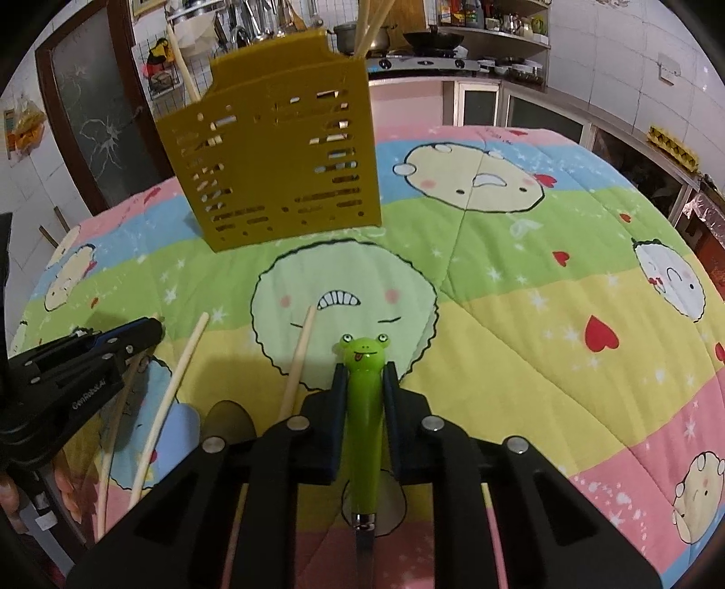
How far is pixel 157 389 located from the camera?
139 millimetres

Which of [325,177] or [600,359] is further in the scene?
[325,177]

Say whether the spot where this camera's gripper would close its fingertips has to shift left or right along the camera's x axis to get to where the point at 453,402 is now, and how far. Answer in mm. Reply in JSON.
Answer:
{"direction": "right", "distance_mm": 42}

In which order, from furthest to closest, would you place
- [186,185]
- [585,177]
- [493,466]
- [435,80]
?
1. [435,80]
2. [585,177]
3. [186,185]
4. [493,466]

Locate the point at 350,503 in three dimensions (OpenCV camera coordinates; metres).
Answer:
(-0.005, 0.087, 0.095)

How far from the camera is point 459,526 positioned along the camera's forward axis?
39 mm

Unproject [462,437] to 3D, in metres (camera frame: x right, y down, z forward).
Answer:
(0.028, 0.039, 0.068)

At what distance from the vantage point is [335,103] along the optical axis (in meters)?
0.145

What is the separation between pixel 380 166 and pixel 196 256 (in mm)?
206

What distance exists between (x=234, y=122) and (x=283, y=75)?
0.148ft

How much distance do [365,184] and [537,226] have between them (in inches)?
5.53

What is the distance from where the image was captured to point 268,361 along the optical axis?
148mm

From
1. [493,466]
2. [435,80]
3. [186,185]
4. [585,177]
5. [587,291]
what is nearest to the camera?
[493,466]

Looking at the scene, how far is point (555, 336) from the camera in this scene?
0.435 ft

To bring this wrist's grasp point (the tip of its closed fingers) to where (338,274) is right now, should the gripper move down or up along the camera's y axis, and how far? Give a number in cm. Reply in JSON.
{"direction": "up", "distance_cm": 5.1}

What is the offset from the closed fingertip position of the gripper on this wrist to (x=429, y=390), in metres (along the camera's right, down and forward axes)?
(0.031, 0.009, 0.000)

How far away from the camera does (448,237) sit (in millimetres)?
195

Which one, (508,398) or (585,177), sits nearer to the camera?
(508,398)

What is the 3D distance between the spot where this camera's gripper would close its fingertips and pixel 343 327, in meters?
0.036

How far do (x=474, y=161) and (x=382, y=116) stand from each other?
3.284 ft

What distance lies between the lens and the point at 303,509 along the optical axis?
0.321 feet

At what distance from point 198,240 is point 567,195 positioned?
36.9 cm

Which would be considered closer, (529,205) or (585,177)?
(529,205)

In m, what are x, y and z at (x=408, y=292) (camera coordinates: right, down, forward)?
(0.027, -0.003, 0.168)

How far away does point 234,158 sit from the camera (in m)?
0.164

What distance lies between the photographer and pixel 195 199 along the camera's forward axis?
18.2 cm

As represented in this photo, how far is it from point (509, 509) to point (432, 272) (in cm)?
14.7
